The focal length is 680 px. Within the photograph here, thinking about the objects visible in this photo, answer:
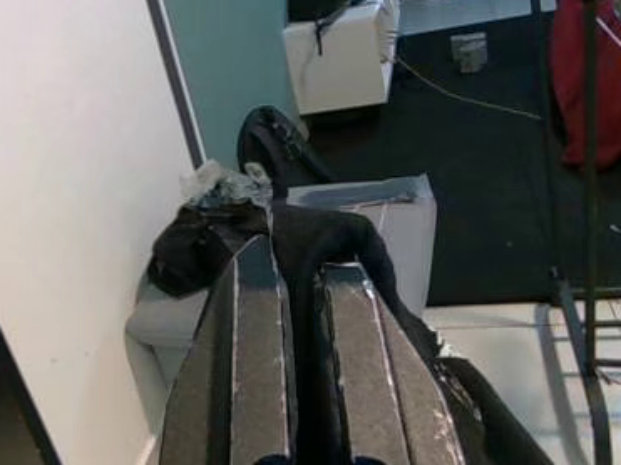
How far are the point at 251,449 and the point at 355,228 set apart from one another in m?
0.054

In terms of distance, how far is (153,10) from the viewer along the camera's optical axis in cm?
141.8

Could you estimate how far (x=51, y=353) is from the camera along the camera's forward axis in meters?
1.006

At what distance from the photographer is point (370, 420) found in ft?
0.241

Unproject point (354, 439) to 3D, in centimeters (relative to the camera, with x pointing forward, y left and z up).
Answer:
(7.2, -0.4, -2.1)

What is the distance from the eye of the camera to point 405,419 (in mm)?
75

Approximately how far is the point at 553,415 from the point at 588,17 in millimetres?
714

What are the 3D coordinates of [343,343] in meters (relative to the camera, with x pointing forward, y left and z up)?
(0.083, -0.004, -0.013)

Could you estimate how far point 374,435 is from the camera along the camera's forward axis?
0.237 feet

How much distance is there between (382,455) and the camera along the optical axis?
71 mm

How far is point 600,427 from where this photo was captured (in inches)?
45.40

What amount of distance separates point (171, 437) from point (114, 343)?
115.4 centimetres

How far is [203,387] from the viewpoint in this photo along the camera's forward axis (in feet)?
0.252

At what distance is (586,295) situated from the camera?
3.976ft

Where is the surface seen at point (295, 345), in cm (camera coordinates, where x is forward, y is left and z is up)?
(8.6, 0.2, -1.4)
